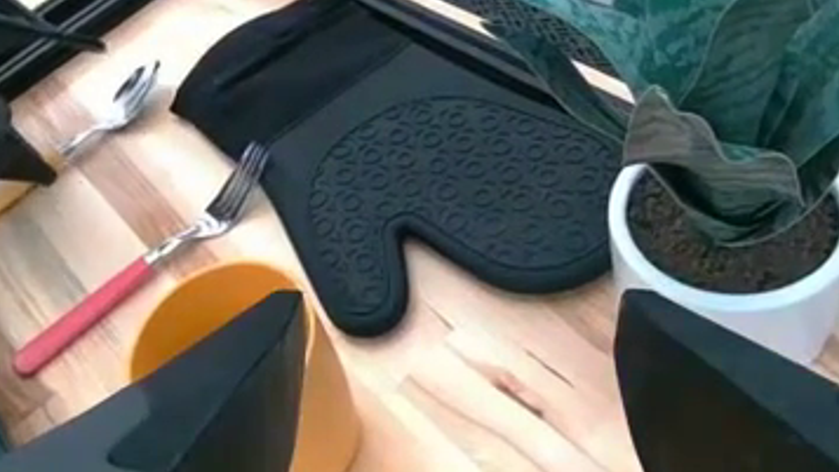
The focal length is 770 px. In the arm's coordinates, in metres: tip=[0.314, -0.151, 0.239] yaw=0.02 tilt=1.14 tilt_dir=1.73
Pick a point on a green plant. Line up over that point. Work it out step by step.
Green plant: pixel (776, 22)
Spot straight below the gripper: below the image
Gap right in the image ≈ 0.084 m
Gap up in the image ≈ 0.117 m
Image right, in the arm's axes = (cos(yaw), sin(yaw)) = (cos(0.02), sin(0.02)) = (1.000, 0.020)
Image up, in the arm's axes = (-sin(yaw), cos(yaw)) = (-0.020, 1.000)
Move = gap right · image right + gap up · image up = 0.084 · (1.000, 0.020) + 0.117 · (-0.020, 1.000) = (0.082, 0.119) m
Goal = tip + move = (0.314, -0.151) + (0.082, 0.119) = (0.396, -0.032) m
Length of the move = √(0.082² + 0.119²) = 0.145 m
Lined up to begin with (within 0.02 m)? 0.145 ≥ 0.02, so no
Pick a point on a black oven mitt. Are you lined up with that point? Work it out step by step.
Black oven mitt: pixel (426, 151)
Spot straight below the gripper: below the image
Gap right in the image ≈ -0.052 m
Gap up in the image ≈ 0.273 m
Image right, in the arm's axes = (cos(yaw), sin(yaw)) = (cos(0.02), sin(0.02)) = (1.000, 0.020)
Image up, in the arm's axes = (-sin(yaw), cos(yaw)) = (-0.020, 1.000)
Move = gap right · image right + gap up · image up = -0.052 · (1.000, 0.020) + 0.273 · (-0.020, 1.000) = (-0.057, 0.272) m
Goal = tip + move = (0.314, -0.151) + (-0.057, 0.272) = (0.257, 0.121) m
Length of the move = √((-0.057)² + 0.272²) = 0.278 m
Lined up (within 0.02 m)? 0.278 ≥ 0.02, so no
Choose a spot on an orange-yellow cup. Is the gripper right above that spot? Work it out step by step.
Orange-yellow cup: pixel (224, 287)
Spot straight below the gripper: below the image
Gap right in the image ≈ -0.126 m
Gap up in the image ≈ 0.135 m
Image right, in the arm's axes = (cos(yaw), sin(yaw)) = (cos(0.02), sin(0.02)) = (1.000, 0.020)
Image up, in the arm's axes = (-sin(yaw), cos(yaw)) = (-0.020, 1.000)
Move = gap right · image right + gap up · image up = -0.126 · (1.000, 0.020) + 0.135 · (-0.020, 1.000) = (-0.129, 0.132) m
Goal = tip + move = (0.314, -0.151) + (-0.129, 0.132) = (0.185, -0.019) m
Length of the move = √((-0.129)² + 0.132²) = 0.185 m
Lined up (within 0.02 m)? 0.185 ≥ 0.02, so no
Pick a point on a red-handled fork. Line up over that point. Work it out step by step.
Red-handled fork: pixel (224, 210)
Spot straight below the gripper: below the image
Gap right in the image ≈ -0.186 m
Gap up in the image ≈ 0.266 m
Image right, in the arm's axes = (cos(yaw), sin(yaw)) = (cos(0.02), sin(0.02)) = (1.000, 0.020)
Image up, in the arm's axes = (-sin(yaw), cos(yaw)) = (-0.020, 1.000)
Move = gap right · image right + gap up · image up = -0.186 · (1.000, 0.020) + 0.266 · (-0.020, 1.000) = (-0.191, 0.262) m
Goal = tip + move = (0.314, -0.151) + (-0.191, 0.262) = (0.123, 0.111) m
Length of the move = √((-0.191)² + 0.262²) = 0.324 m
Lined up to begin with (within 0.02 m)? 0.324 ≥ 0.02, so no
